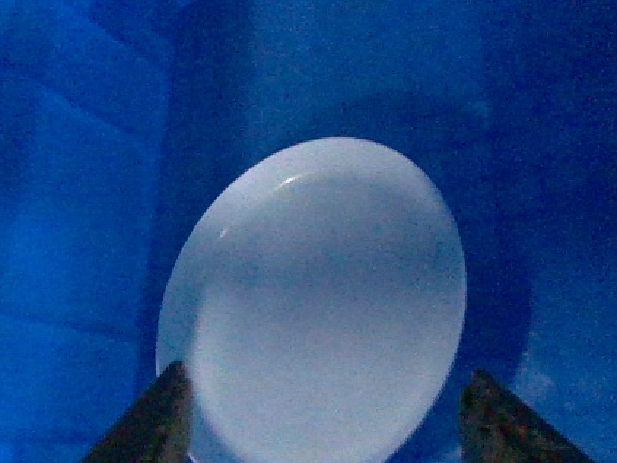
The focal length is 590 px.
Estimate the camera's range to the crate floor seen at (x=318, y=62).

38.3 centimeters

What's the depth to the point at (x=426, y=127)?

32.9 centimeters

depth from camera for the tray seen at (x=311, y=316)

32.1 centimeters

